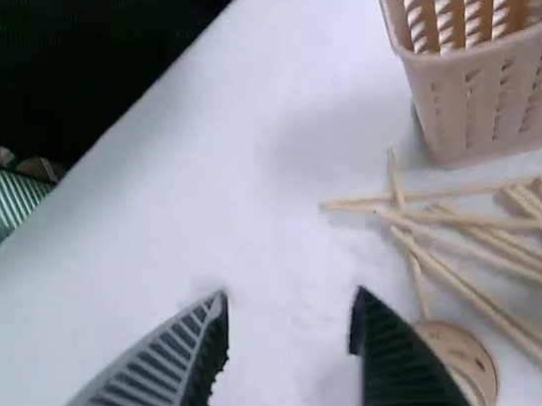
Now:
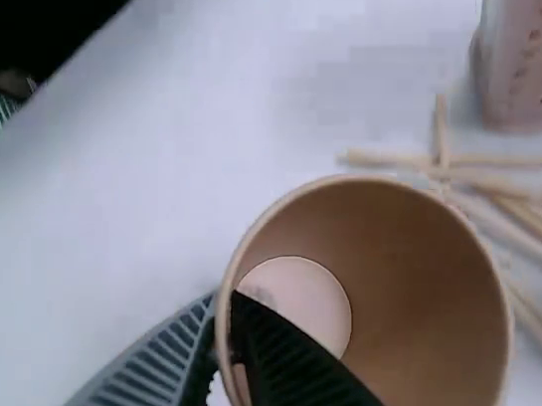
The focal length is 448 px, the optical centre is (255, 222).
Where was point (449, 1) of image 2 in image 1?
[388, 76]
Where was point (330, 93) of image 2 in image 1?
[307, 155]
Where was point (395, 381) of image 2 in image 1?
hidden
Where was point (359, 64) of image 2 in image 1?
[326, 130]
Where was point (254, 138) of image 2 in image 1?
[251, 197]
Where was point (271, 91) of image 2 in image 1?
[261, 158]
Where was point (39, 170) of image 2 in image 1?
[77, 242]
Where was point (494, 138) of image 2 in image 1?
[436, 178]
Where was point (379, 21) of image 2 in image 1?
[337, 96]
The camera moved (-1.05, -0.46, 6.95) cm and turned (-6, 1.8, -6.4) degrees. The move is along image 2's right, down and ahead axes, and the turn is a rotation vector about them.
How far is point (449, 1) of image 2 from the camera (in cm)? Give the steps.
In image 1: (388, 76)
Lens distortion: small
With the camera's turn undone = (388, 76) rotated by (6, -1.8, 6.4) degrees = (396, 40)
Shift in x = 396 − 449 = -53 px
Pixels from centre = 396 − 255 = 141 px
Depth = (focal length × move right − pixels from centre × move ahead) ÷ shift = (448 × (-1.05) − 141 × 6.95) ÷ (-53) = (-470.4 − 979.95) ÷ (-53) = -1450.35 ÷ (-53) = 27.4 cm
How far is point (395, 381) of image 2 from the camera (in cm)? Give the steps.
In image 1: hidden, so can't triangulate
Estimated depth ≈ 16.6 cm
